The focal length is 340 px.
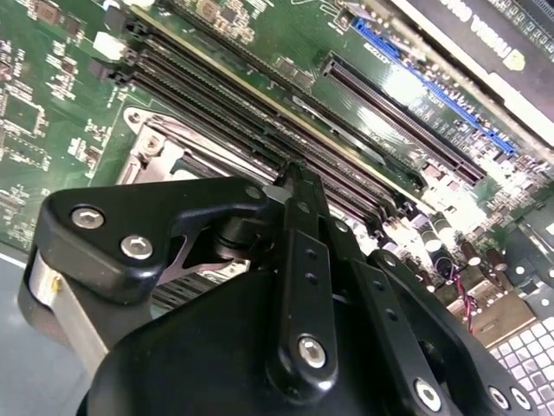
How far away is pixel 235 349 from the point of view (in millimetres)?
66

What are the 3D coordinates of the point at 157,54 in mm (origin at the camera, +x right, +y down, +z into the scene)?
(-48, -62, 139)

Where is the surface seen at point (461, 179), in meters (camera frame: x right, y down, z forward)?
(0.087, -0.012, 0.159)

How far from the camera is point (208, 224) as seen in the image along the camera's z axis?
10.7 cm

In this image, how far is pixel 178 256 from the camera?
0.322 feet

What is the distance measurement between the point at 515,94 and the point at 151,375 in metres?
0.095

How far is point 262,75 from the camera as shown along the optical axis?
134 mm

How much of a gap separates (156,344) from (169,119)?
119 millimetres

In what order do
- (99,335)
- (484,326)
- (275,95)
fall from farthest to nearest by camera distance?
(484,326) → (275,95) → (99,335)

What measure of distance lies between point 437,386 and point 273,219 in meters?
0.067

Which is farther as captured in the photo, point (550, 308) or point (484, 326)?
point (484, 326)

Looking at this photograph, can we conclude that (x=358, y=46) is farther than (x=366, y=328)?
Yes

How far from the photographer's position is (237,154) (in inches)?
6.47

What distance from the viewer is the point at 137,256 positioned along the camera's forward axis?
0.235 ft

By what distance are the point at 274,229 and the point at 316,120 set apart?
1.84 inches

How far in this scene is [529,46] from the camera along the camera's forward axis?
73 mm

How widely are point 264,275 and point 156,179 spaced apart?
101mm

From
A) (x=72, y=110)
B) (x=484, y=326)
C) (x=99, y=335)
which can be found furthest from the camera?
(x=484, y=326)

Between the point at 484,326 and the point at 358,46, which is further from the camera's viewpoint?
the point at 484,326

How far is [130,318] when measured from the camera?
70 millimetres

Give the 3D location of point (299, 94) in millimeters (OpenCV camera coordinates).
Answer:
(10, -46, 143)

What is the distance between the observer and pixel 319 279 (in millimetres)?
85

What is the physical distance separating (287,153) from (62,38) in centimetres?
10.7
